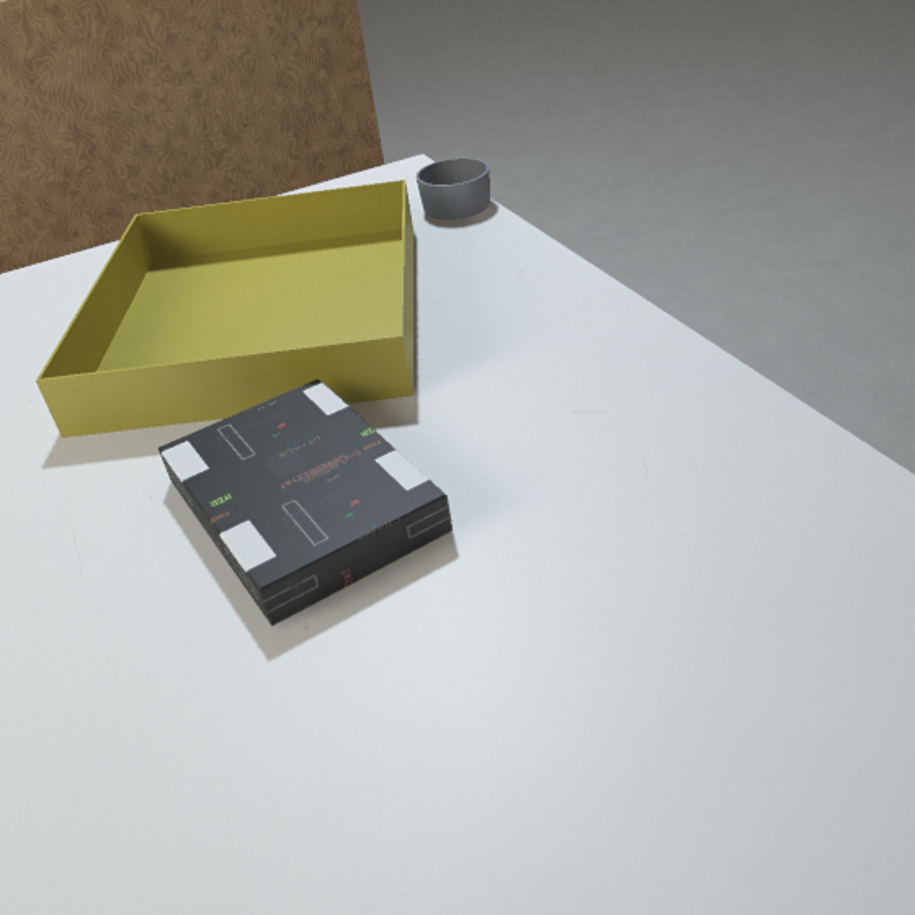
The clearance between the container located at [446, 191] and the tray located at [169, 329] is 1.8 centimeters.
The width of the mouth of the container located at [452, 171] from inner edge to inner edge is 4.8 centimeters.
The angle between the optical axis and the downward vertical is 53°.
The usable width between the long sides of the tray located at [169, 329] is 18.1 centimeters.
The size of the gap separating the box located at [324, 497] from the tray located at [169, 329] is 0.5 centimeters.
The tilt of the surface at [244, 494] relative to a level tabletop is 0°.
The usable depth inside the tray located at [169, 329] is 3.4 centimeters.
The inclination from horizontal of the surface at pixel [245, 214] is 90°.
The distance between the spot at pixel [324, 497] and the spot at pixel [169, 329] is 23.4 centimeters.
